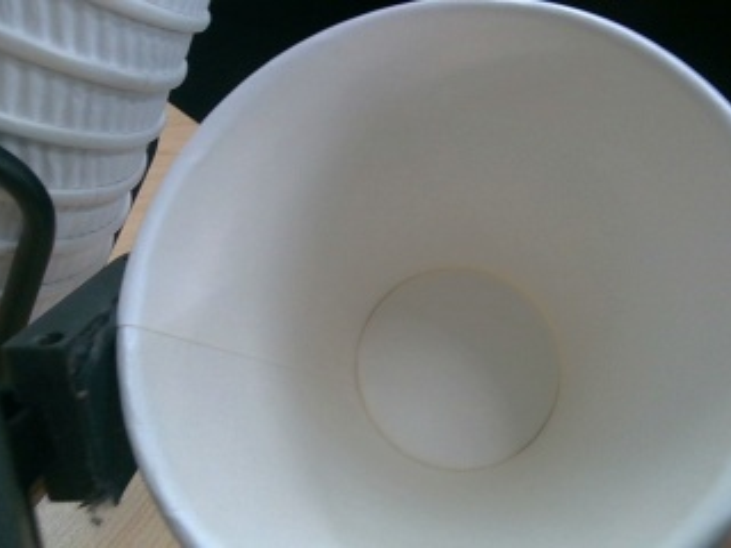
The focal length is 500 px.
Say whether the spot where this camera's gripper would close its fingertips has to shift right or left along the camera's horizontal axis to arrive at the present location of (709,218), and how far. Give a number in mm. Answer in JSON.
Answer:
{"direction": "right", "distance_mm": 37}

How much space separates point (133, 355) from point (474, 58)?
0.211 feet

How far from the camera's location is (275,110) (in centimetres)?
7.3

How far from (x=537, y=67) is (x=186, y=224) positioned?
5.7cm

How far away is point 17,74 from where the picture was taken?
0.092 metres

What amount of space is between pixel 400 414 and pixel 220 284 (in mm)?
51

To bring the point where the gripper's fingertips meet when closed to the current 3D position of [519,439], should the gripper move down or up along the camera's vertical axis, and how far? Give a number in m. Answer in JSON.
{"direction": "down", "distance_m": 0.032}

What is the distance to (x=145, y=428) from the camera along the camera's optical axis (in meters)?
0.061

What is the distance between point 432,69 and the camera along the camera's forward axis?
0.076 m

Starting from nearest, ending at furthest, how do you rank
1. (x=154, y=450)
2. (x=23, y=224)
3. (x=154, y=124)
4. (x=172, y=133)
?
(x=154, y=450) < (x=23, y=224) < (x=154, y=124) < (x=172, y=133)

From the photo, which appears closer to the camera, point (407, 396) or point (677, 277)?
point (677, 277)

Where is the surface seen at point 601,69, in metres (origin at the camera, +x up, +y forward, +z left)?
(0.030, 0.071, -0.034)

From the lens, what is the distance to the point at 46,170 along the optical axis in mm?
106

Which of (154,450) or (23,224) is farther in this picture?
(23,224)

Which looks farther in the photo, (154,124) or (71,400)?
(154,124)

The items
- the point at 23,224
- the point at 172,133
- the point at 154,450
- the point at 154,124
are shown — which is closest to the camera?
the point at 154,450

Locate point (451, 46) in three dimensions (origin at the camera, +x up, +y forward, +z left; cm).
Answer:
(3.4, 7.3, -1.3)

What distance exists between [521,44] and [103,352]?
2.86 inches

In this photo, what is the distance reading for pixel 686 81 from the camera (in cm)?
6.6

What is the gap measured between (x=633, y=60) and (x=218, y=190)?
62mm

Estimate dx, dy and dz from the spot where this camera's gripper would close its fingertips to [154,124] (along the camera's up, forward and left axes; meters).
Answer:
(0.040, 0.015, 0.066)

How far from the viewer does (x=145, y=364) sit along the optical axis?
0.216 feet

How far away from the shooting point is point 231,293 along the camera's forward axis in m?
0.080

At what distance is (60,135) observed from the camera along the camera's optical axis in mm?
102

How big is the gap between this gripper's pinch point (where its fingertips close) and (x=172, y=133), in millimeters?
438

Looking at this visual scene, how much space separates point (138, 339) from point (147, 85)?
0.230ft

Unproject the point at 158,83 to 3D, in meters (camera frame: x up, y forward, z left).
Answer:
(0.044, 0.114, 0.047)
